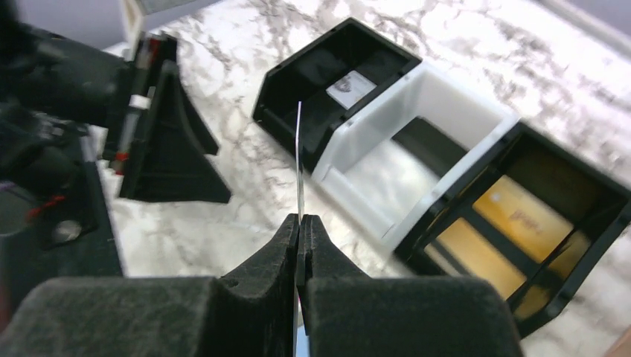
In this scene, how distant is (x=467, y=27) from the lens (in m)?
0.500

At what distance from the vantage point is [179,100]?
0.689 ft

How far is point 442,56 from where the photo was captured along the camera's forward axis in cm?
47.5

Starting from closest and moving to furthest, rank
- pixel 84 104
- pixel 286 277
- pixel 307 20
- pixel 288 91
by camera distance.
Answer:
pixel 286 277 → pixel 84 104 → pixel 288 91 → pixel 307 20

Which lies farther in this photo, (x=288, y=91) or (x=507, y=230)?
(x=288, y=91)

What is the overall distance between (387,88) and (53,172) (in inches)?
16.34

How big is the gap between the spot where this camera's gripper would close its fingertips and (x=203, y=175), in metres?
0.136

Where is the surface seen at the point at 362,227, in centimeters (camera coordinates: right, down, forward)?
(5.0, 5.2, 36.3)

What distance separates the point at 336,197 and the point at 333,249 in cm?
24.9

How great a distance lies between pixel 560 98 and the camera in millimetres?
418

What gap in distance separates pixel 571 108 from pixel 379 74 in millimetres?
248

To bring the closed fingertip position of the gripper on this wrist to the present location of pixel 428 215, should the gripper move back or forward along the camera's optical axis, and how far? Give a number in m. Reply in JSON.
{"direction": "forward", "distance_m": 0.135}

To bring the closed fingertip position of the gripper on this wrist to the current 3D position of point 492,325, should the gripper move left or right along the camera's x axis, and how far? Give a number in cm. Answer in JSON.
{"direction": "right", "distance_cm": 2.4}

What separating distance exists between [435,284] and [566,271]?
0.295 m

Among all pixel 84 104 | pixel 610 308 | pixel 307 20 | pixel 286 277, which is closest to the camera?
pixel 286 277

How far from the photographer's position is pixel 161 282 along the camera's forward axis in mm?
34

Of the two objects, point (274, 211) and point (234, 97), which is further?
point (234, 97)

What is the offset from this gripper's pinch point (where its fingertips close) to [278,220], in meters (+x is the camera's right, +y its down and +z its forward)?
(-0.039, 0.028, 0.229)

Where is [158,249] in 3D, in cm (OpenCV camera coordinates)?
(-18.7, 8.1, 37.6)

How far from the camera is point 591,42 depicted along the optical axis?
1.504 ft

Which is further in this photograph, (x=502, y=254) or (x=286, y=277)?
(x=502, y=254)

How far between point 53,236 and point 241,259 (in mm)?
243

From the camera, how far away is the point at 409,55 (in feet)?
1.230

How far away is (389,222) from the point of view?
12.37 inches

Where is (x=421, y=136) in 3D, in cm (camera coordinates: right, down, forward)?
(13.0, -5.6, 40.4)

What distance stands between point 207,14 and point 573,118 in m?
0.598

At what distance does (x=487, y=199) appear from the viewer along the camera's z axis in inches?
14.04
